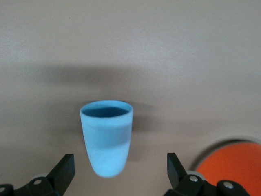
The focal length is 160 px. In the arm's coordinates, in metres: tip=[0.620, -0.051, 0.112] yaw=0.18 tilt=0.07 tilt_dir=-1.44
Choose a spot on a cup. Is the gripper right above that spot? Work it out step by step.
Cup: pixel (107, 137)
Where the gripper would land: (123, 132)
Offset right in the picture ≈ -0.022 m
Offset up in the picture ≈ -0.003 m
Picture right, in the arm's axes = (cos(yaw), sin(yaw)) = (cos(0.18), sin(0.18)) = (0.984, 0.179)
Picture up, in the arm's axes = (-sin(yaw), cos(yaw)) = (-0.179, 0.984)
Move = offset right × picture right + offset up × picture up = -0.022 × (0.984, 0.179) + (-0.003) × (-0.179, 0.984) = (-0.021, -0.007) m
Target = tip + move = (0.620, -0.051) + (-0.021, -0.007) = (0.599, -0.058) m
Distance to move = √((-0.021)² + (-0.007)²) = 0.022 m
Lined up (within 0.02 m)? 0.022 ≥ 0.02, so no
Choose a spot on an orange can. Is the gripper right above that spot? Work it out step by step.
Orange can: pixel (231, 159)
Where the gripper would land: (123, 132)
Offset right in the picture ≈ 0.168 m
Offset up in the picture ≈ -0.053 m
Picture right, in the arm's axes = (cos(yaw), sin(yaw)) = (cos(0.18), sin(0.18)) = (0.984, 0.179)
Picture up, in the arm's axes = (-sin(yaw), cos(yaw)) = (-0.179, 0.984)
Move = offset right × picture right + offset up × picture up = 0.168 × (0.984, 0.179) + (-0.053) × (-0.179, 0.984) = (0.175, -0.022) m
Target = tip + move = (0.620, -0.051) + (0.175, -0.022) = (0.795, -0.073) m
Distance to move = √(0.175² + (-0.022)²) = 0.176 m
Lined up (within 0.02 m)? 0.176 ≥ 0.02, so no
